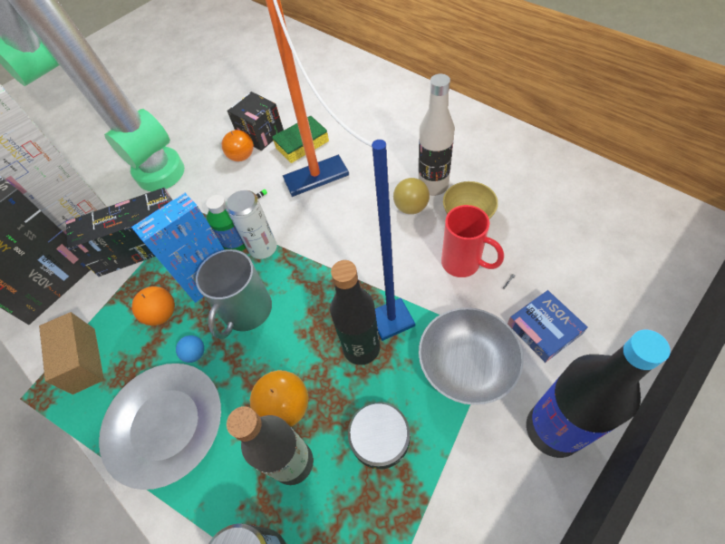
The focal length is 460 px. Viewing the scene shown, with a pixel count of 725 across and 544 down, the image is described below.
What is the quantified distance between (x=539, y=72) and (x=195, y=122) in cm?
74.3

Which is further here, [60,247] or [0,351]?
[0,351]

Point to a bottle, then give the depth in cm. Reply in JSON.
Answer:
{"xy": [594, 395], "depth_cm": 45.3}

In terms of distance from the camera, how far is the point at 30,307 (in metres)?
0.791

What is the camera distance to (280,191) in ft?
3.015

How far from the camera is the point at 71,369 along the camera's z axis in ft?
2.223

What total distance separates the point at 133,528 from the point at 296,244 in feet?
3.243

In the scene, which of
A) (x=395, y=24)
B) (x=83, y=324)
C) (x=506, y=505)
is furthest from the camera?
(x=395, y=24)

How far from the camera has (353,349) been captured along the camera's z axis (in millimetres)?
659

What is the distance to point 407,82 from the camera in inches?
41.89

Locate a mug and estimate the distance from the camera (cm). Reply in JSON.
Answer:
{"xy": [467, 249], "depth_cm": 70.9}

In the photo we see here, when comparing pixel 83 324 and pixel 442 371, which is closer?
pixel 442 371

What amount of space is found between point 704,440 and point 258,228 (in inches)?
51.65

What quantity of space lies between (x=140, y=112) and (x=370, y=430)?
0.717 metres

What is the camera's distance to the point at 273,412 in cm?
61.6

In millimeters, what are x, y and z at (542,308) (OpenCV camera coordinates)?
(278, 57, 707)

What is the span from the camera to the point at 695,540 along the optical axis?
44.38 inches

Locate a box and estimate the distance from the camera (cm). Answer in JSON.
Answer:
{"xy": [179, 240], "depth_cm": 68.5}

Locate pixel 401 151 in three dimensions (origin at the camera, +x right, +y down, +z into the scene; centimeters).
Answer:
(8.0, -24.8, 94.8)

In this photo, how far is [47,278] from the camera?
2.599ft
